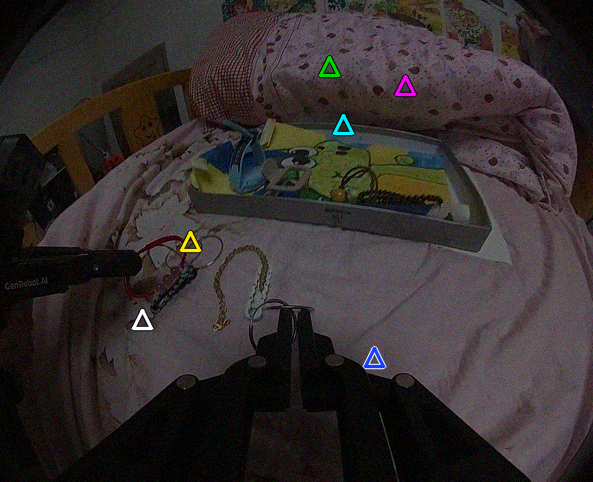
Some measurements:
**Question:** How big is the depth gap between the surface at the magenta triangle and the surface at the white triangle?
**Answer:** approximately 11.7 centimetres

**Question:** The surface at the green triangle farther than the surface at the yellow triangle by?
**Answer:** approximately 7.7 centimetres

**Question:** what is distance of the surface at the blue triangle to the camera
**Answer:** approximately 13.1 centimetres

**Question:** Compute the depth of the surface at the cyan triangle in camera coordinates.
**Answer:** approximately 37.4 centimetres

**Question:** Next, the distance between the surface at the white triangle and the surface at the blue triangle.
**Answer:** approximately 18.7 centimetres

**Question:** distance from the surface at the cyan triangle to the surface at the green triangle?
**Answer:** approximately 11.6 centimetres

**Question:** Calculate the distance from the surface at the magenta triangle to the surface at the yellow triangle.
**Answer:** approximately 38.4 centimetres

